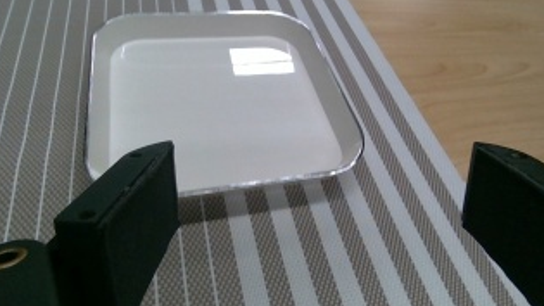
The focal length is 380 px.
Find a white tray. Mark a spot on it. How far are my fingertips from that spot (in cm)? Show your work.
Where the fingertips would meet: pixel (320, 166), depth ~ 11.4 cm
White tray: pixel (213, 82), depth ~ 25.7 cm
Forward = object depth - fingertip depth = 25.7 - 11.4 = 14.3 cm
Right of the fingertips ~ -6.1 cm
Down from the fingertips ~ -4.8 cm
Straight-line distance = sqrt(forward**2 + right**2 + down**2) = sqrt(14.3**2 + (-6.1)**2 + (-4.8)**2) = 16.3 cm
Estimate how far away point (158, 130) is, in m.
0.22
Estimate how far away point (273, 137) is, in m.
0.23
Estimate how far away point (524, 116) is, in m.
0.29
